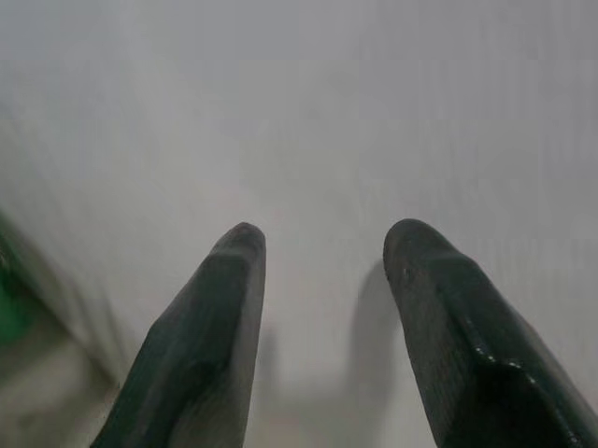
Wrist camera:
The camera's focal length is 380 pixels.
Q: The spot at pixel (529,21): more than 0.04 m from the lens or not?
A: Yes
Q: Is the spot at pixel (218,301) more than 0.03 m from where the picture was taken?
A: Yes
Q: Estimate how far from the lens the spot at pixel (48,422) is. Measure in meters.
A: Around 0.870 m
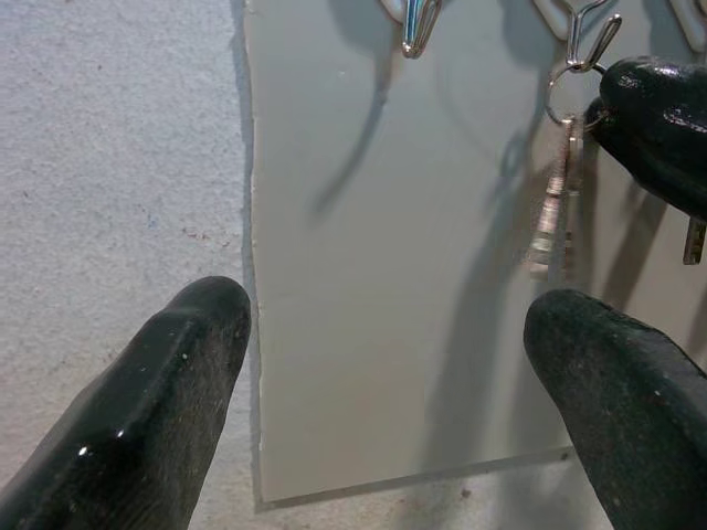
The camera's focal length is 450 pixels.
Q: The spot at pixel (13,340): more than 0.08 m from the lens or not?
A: Yes
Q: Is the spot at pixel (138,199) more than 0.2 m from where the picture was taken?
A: No
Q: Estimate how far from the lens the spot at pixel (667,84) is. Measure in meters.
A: Around 0.113 m
